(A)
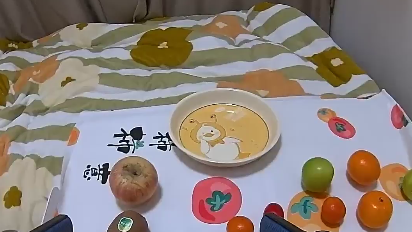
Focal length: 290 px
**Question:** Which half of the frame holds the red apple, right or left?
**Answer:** Left.

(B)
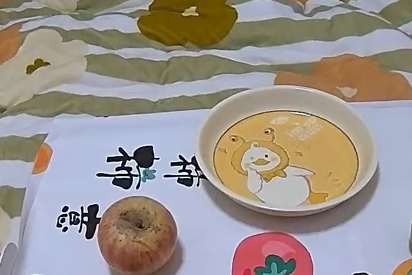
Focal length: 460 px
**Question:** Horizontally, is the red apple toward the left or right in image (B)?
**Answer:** Left.

